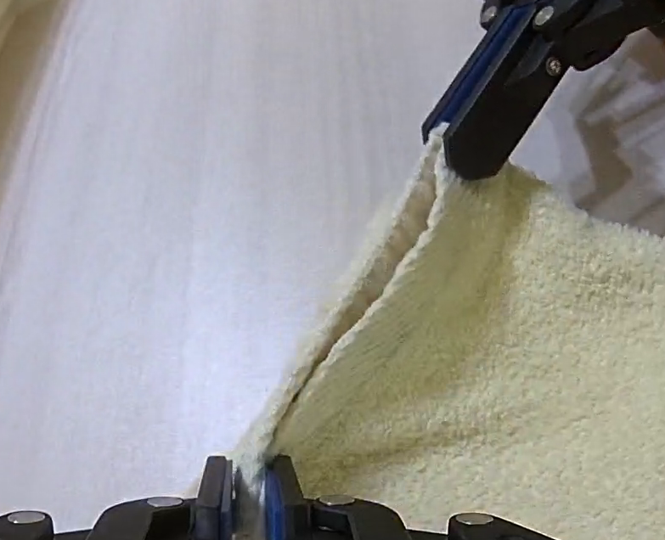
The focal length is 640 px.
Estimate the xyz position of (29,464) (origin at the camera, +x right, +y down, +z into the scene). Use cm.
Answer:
(-12.1, 7.8, 22.7)

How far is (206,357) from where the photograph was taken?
0.230 metres

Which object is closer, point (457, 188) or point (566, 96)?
point (457, 188)

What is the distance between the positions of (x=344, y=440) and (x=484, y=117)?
0.099 metres

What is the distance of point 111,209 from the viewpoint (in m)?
0.284

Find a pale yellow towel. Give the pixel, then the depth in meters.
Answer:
(540, 355), 0.182 meters

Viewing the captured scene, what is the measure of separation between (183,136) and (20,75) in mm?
170

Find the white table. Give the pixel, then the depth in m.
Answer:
[198,183], 0.275 m

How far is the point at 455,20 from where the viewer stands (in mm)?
284

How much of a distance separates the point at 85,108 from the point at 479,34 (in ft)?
0.700

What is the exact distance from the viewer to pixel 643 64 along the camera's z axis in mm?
243

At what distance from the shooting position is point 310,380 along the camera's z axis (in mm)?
158

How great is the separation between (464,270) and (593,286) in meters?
0.041

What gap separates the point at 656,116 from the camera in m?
0.229

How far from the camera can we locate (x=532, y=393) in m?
0.179

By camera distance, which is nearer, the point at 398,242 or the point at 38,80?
the point at 398,242

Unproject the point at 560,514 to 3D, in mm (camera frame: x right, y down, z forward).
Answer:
(66, 66, 161)

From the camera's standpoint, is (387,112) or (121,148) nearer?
(387,112)

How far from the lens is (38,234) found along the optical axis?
0.291 metres
